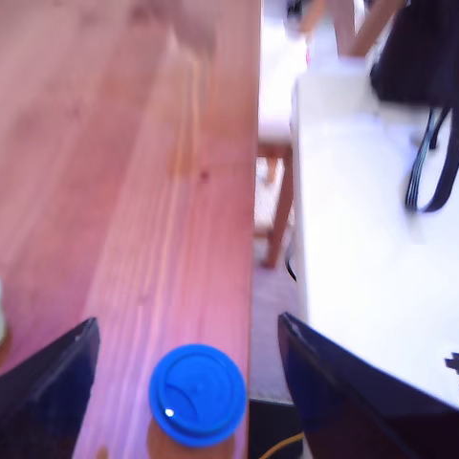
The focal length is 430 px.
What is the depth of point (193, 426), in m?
0.15
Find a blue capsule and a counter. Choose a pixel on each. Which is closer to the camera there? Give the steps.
Blue capsule: at (197, 394), depth ≈ 15.8 cm
Counter: at (99, 143), depth ≈ 30.5 cm
Comparison: 15.8 < 30.5
Closer: blue capsule
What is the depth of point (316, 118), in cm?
31.4
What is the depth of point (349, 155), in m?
0.29
